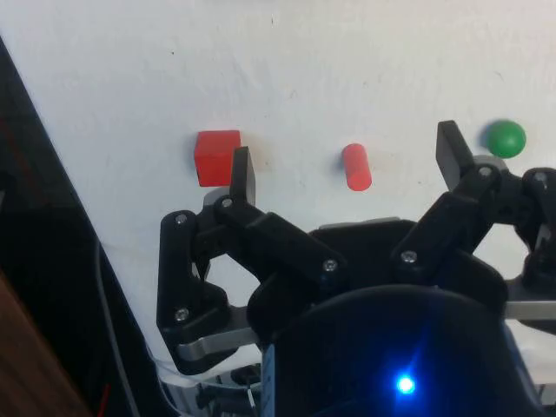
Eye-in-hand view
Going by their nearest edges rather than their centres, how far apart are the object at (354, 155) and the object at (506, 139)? Around 5.5 inches
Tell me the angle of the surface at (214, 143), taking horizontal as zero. Around 89°
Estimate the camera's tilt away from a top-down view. Around 39°
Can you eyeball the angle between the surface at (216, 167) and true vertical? Around 87°
